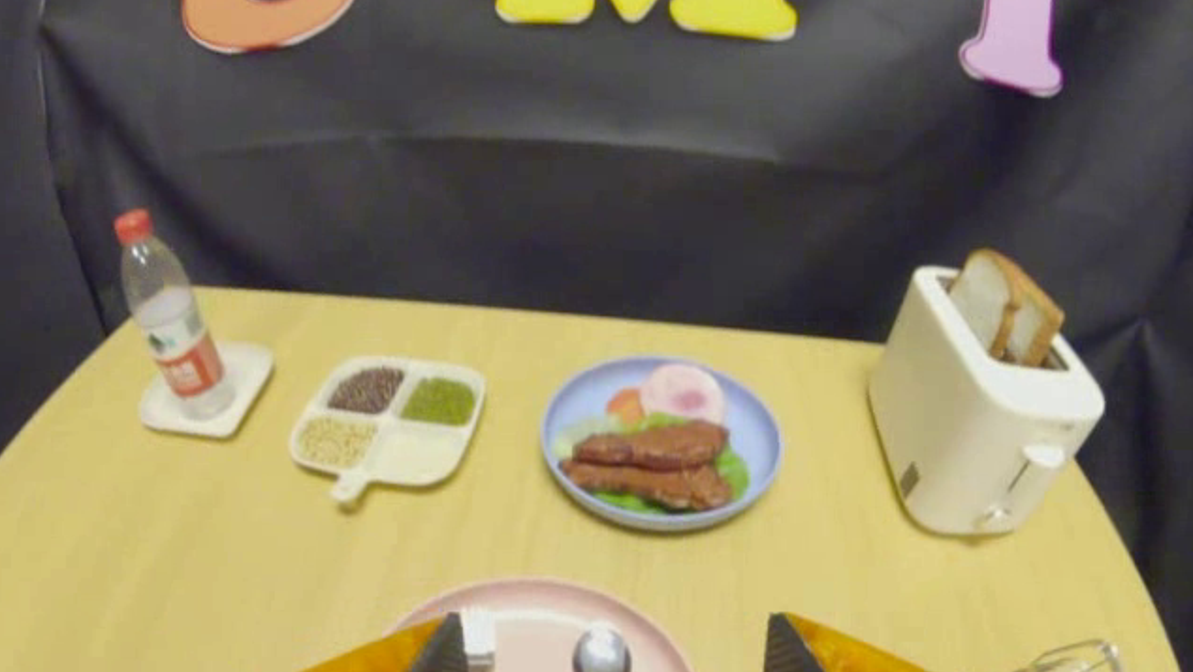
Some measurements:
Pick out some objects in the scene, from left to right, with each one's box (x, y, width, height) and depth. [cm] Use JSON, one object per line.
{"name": "plastic bottle", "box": [115, 209, 113, 211], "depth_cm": 37.8}
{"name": "white coaster", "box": [137, 343, 138, 96], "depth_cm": 54.0}
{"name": "white divided dish", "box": [288, 356, 197, 150], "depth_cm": 47.7}
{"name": "blue plate", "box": [540, 356, 243, 177], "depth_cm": 54.4}
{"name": "cooked meat", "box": [561, 459, 173, 51], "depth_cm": 44.6}
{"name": "cooked meat", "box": [574, 420, 154, 51], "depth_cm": 48.6}
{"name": "white toaster", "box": [867, 267, 238, 268], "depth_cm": 39.5}
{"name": "bread slice", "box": [950, 248, 113, 119], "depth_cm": 40.4}

